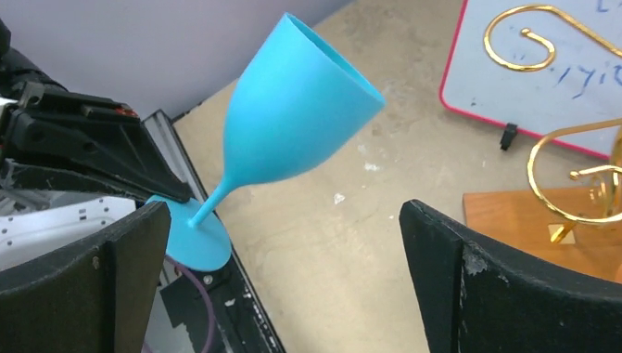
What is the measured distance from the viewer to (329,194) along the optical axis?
0.631m

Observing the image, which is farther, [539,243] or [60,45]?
[60,45]

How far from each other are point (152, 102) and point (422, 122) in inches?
19.93

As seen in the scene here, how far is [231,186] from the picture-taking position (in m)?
0.274

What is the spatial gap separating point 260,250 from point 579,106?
472 millimetres

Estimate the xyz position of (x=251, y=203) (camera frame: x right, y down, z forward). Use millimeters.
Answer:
(-99, 45, 662)

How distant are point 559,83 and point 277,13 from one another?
0.499 meters

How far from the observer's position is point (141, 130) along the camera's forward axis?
32.6 cm

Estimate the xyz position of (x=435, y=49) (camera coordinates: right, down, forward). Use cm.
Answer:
(21.2, -21.7, 69.7)

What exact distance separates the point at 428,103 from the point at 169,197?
0.479 meters

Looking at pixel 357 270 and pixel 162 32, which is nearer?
pixel 357 270

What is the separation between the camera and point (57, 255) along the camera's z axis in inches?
3.54

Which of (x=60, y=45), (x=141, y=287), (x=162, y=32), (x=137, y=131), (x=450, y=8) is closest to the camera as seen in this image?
(x=141, y=287)

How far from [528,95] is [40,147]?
557mm

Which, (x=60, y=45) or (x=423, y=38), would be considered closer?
(x=60, y=45)

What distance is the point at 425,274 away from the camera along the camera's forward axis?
12.7 cm

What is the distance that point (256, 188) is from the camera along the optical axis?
2.206ft

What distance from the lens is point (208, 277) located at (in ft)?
2.008

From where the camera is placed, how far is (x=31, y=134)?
0.805 feet

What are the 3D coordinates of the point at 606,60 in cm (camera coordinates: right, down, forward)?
(34.6, -13.6, 48.4)

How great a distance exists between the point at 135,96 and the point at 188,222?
1.781 ft

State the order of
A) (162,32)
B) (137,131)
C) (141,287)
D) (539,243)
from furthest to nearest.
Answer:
(162,32) > (539,243) > (137,131) > (141,287)

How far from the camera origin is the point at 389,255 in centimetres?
56.7
